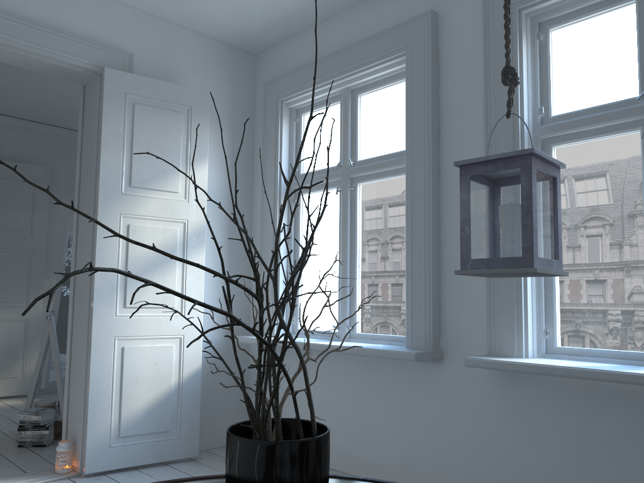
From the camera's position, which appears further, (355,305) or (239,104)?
(239,104)

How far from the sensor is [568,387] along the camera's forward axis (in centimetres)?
236

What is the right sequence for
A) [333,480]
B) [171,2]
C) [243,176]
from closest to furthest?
[333,480], [171,2], [243,176]

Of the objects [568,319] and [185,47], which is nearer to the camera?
[568,319]

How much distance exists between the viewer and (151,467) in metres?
3.29

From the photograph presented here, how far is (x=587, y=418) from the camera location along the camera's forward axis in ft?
7.55

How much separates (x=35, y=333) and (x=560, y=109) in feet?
17.2

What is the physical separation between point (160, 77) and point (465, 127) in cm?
200

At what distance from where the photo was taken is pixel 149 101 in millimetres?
3430

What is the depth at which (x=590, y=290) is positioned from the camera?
2405 millimetres

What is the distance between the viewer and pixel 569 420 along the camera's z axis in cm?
235

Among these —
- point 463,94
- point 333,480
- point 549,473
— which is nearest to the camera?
point 333,480

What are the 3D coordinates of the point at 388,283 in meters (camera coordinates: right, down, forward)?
(0.38, 0.18, 3.20)

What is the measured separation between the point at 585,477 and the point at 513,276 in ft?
4.02

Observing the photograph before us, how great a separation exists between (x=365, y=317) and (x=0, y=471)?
2.27 m

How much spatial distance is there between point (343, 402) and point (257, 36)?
8.25 ft

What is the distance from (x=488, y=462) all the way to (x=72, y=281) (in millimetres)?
2571

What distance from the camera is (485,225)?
1.51 meters

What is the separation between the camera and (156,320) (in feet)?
11.0

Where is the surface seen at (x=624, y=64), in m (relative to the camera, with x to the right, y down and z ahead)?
(1.28, -0.80, 2.37)

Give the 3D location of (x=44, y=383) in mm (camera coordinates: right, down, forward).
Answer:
(-1935, 917, 3887)

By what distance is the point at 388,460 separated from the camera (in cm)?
302

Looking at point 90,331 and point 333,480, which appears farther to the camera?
point 90,331
